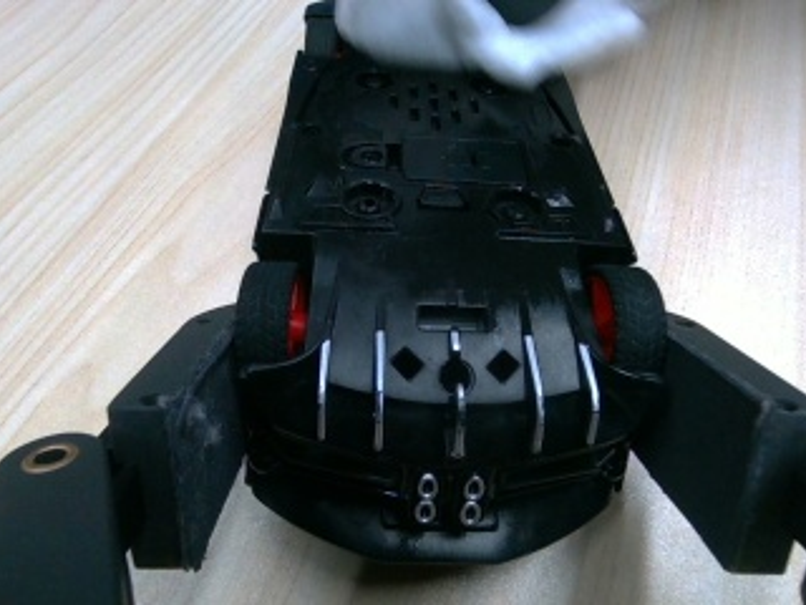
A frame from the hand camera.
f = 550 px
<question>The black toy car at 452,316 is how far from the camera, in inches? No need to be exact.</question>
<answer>3in.</answer>
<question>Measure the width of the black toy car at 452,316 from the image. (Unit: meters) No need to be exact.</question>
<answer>0.06m.</answer>
